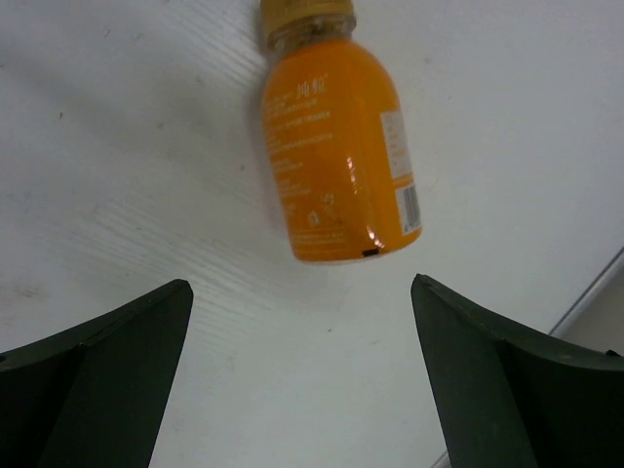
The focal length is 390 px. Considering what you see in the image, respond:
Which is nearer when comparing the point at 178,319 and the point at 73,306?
the point at 178,319

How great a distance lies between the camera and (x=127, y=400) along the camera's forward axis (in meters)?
0.100

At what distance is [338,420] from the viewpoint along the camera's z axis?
0.296 meters

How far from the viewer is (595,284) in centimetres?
30.9

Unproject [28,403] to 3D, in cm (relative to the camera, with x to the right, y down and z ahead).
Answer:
(-5.0, 2.9, 6.6)

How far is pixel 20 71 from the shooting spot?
17.1 centimetres

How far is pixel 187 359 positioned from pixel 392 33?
226mm

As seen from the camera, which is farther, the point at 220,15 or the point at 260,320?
the point at 260,320

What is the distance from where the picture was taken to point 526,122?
9.37 inches

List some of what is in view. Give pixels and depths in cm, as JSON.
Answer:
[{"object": "orange bottle", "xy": [336, 146], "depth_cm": 15.4}]

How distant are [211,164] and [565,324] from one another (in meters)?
0.307

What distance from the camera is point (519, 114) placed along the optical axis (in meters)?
0.235

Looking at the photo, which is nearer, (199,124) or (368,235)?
(368,235)

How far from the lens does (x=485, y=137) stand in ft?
0.773

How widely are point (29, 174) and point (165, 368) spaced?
0.434 ft

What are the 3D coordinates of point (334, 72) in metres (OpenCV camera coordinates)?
(0.008, -0.065, 0.151)

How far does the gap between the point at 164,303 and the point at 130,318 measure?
2.1 centimetres

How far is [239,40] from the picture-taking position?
0.186 meters
